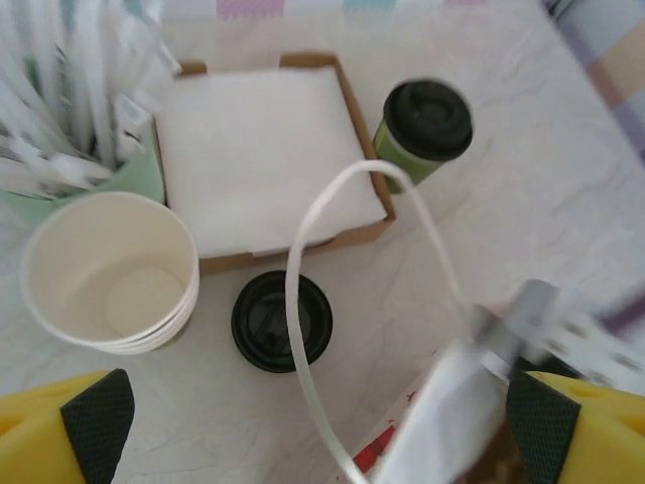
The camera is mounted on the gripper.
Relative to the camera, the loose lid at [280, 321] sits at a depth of 0.363 meters.
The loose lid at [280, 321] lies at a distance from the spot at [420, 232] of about 0.196 meters.
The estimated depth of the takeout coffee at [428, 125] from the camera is 0.350 meters.
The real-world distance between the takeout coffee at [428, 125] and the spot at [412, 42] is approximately 0.282 meters.
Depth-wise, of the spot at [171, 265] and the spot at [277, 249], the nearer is the spot at [171, 265].
